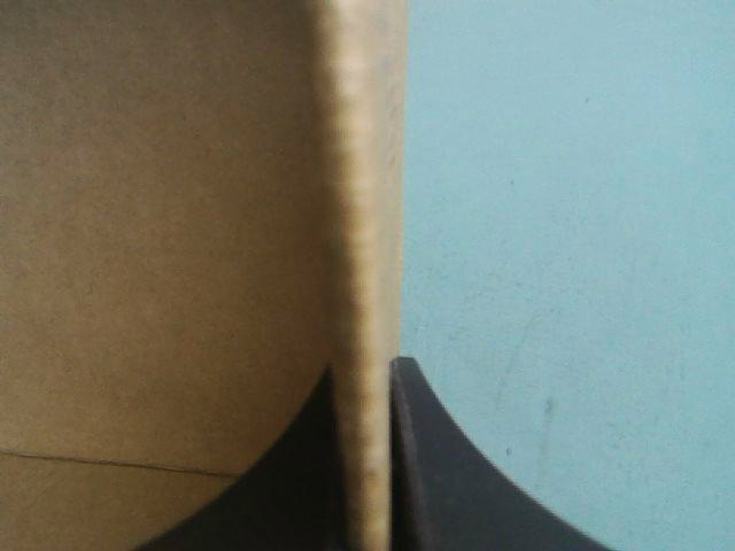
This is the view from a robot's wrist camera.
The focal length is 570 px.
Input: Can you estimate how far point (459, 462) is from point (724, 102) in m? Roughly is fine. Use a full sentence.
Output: The estimated distance from point (459, 462) to point (724, 102) is 0.44 m.
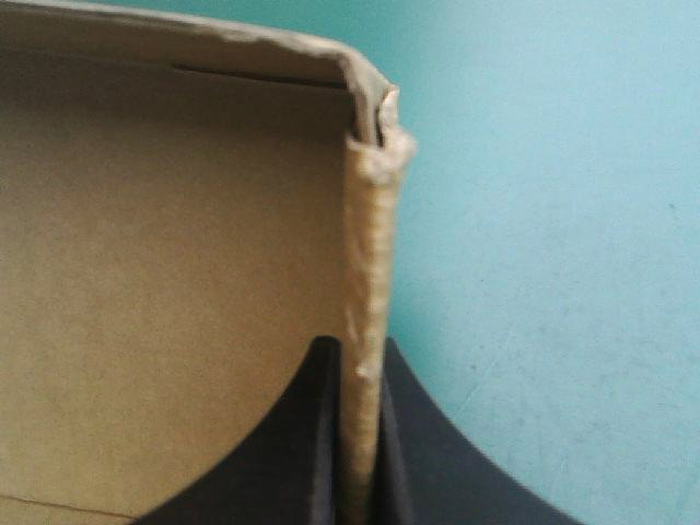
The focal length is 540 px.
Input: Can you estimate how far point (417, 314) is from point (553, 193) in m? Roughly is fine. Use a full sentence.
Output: The estimated distance from point (417, 314) to point (553, 193) is 0.08 m.
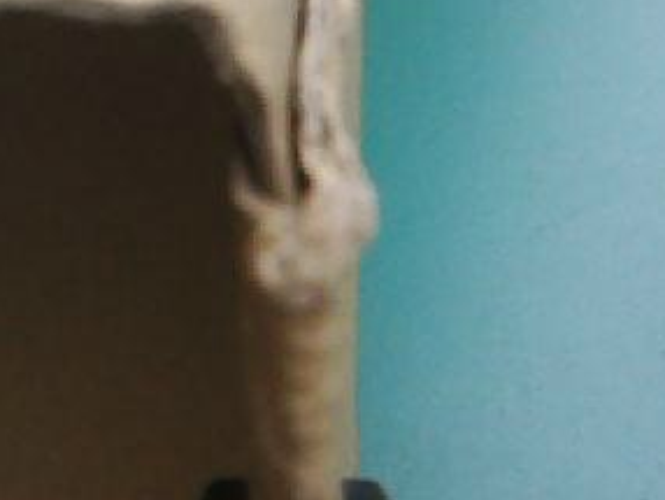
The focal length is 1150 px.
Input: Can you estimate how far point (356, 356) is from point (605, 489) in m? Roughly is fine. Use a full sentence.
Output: The estimated distance from point (356, 356) to point (605, 489) is 0.06 m.
